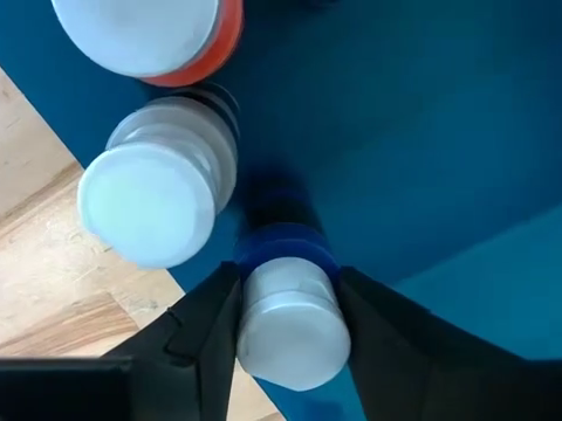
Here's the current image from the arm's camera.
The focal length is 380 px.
Camera-to-blue bottle at (278, 248) range? -> Approximately 11 cm
In this picture, how far from the camera is the dark-bodied bottle at (156, 192)? -> Approximately 7 cm
From the camera, how far is point (156, 42)? -> Approximately 6 cm
How much farther than point (212, 299) is point (314, 23) from the camera? -> Approximately 7 cm
What depth would a depth sensor at the camera report for point (280, 119)? -> Approximately 17 cm
